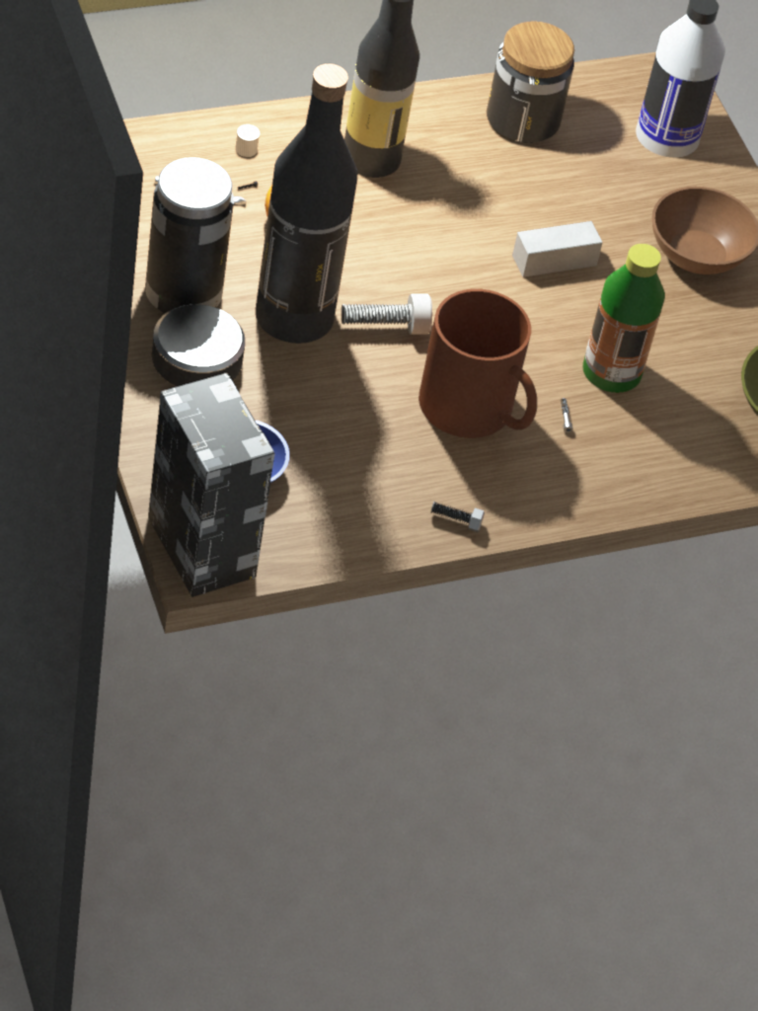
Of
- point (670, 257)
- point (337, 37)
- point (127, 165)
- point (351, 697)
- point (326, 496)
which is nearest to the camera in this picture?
point (127, 165)

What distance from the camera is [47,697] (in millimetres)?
2599

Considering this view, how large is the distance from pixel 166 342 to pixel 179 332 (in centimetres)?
1.8

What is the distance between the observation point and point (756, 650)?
3.442m

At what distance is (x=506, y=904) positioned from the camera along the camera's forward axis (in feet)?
10.374

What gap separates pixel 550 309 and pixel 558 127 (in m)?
0.249

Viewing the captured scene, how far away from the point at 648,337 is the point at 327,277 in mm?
304

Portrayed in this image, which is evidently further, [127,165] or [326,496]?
[326,496]

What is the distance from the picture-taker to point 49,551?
2467 millimetres

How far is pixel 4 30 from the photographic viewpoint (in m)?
2.277

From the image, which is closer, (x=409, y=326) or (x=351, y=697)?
(x=409, y=326)

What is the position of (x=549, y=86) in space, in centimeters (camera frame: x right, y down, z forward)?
(17.0, -41.8, 280.4)

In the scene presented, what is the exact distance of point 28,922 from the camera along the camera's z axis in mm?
2938

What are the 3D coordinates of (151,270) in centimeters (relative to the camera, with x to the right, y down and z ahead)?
(-21.2, -21.9, 262.1)

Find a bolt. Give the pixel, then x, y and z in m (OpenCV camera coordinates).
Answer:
[393, 314], at (0.014, -0.180, 2.655)

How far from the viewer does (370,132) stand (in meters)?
2.761

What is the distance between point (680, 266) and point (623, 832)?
785mm

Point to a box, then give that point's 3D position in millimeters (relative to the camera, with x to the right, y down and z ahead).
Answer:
[209, 484], at (-140, -18, 2325)

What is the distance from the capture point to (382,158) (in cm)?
278.7
